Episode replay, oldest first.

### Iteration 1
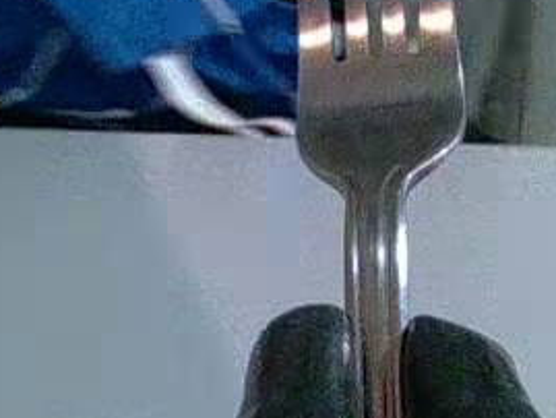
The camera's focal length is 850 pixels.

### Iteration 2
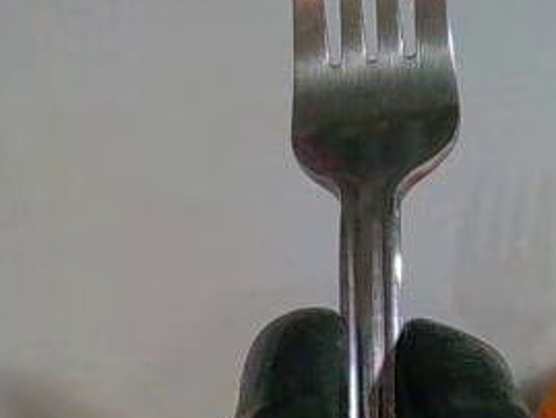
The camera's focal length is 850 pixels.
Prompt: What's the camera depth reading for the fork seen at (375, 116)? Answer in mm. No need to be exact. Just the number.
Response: 122

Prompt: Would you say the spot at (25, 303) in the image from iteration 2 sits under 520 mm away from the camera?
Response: Yes

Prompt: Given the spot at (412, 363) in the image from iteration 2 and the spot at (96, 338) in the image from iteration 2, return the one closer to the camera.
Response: spot at (412, 363) in the image from iteration 2

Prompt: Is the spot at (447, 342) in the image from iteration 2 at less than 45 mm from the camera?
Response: No

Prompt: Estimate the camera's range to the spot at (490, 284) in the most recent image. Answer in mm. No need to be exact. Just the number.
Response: 238

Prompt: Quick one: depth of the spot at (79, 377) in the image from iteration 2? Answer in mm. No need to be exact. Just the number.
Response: 207

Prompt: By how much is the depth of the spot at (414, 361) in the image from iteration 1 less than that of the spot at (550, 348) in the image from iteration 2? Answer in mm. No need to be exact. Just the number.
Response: 131

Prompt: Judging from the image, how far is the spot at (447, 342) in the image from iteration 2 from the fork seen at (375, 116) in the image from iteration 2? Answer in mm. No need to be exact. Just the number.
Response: 43

